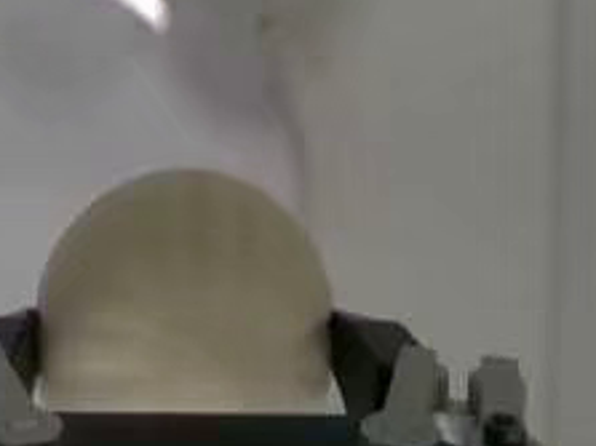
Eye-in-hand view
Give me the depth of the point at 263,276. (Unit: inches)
about 9.1in
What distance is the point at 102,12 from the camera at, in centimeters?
about 34.4cm
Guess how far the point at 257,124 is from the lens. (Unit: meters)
about 0.371m
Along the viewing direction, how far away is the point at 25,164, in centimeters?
about 34.3cm
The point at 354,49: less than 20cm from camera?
no
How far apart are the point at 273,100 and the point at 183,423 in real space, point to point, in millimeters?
about 223mm
